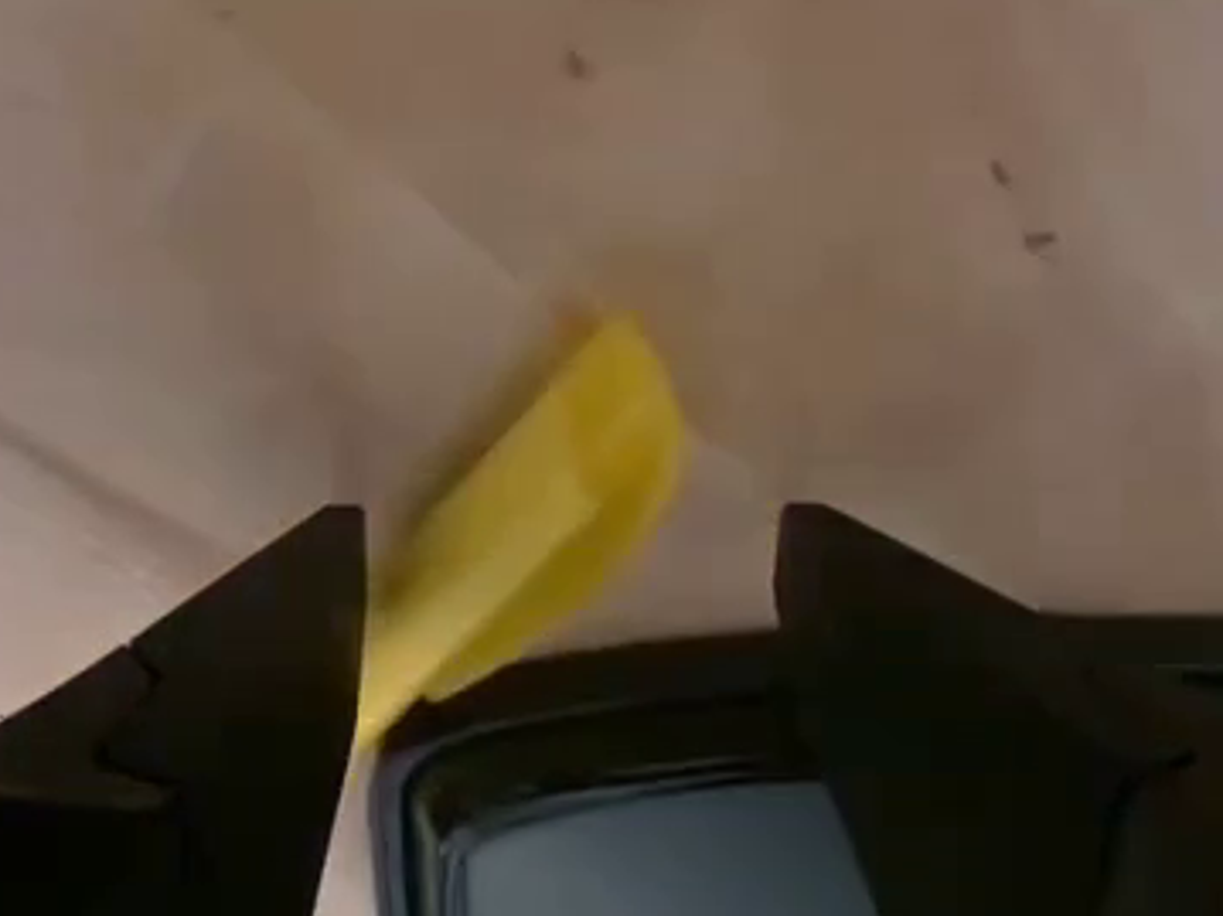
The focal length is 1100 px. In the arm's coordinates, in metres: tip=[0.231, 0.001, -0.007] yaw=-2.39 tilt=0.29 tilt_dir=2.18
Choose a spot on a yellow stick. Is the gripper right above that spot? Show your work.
Yellow stick: pixel (529, 505)
Spot straight below the gripper: (592, 546)
Offset right in the image: about -0.007 m
Offset up in the image: about 0.006 m
Image right, in the arm's axes = (cos(yaw), sin(yaw)) = (cos(-2.39), sin(-2.39)) = (-0.731, -0.683)
Image up, in the arm's axes = (-sin(yaw), cos(yaw)) = (0.683, -0.731)
Move = offset right * image right + offset up * image up = -0.007 * (-0.731, -0.683) + 0.006 * (0.683, -0.731) = (0.009, 0.000) m
Target = tip + move = (0.231, 0.001) + (0.009, 0.000) = (0.240, 0.001) m
Distance to move = sqrt(0.009^2 + 0.000^2) = 0.009 m
Lined up (within 0.02 m)? 0.009 < 0.02, so yes
